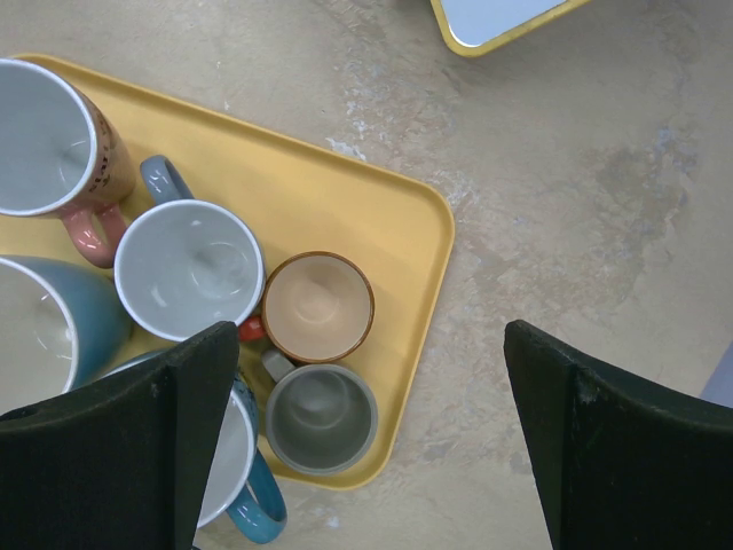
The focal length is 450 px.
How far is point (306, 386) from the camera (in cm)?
30.3
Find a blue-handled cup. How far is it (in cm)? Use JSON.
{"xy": [189, 262], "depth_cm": 25.4}
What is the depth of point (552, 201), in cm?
34.0
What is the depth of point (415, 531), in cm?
33.6
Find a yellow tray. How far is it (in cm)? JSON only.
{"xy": [304, 197], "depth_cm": 30.7}
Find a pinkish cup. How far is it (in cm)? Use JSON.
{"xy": [64, 159], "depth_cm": 26.9}
